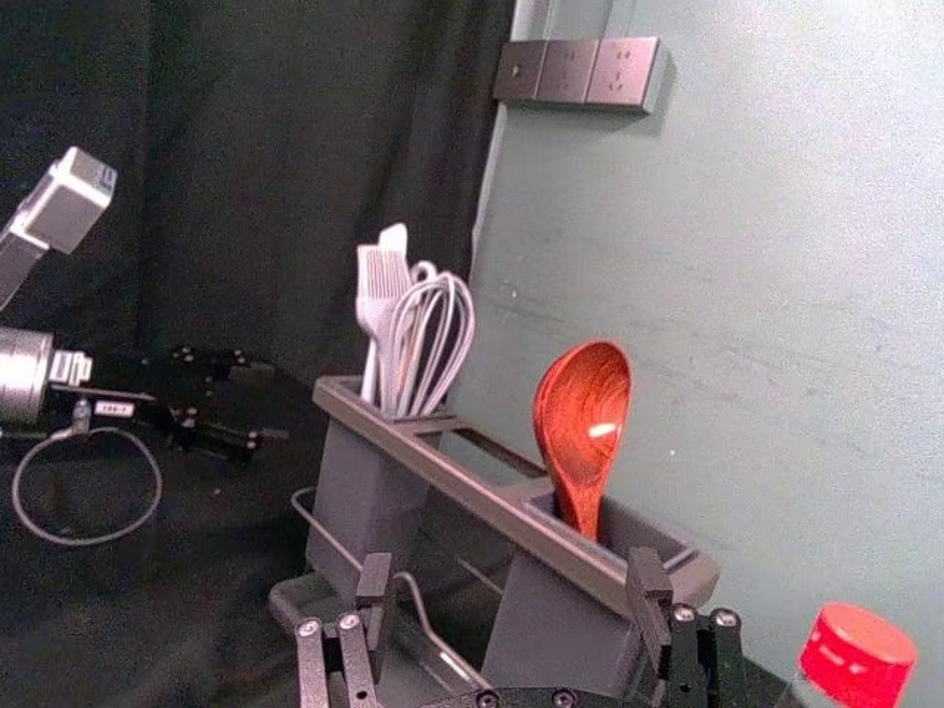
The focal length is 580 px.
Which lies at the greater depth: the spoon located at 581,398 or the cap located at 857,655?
the spoon
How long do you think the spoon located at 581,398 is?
7.5 cm
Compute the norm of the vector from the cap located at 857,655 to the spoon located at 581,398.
13.8 cm
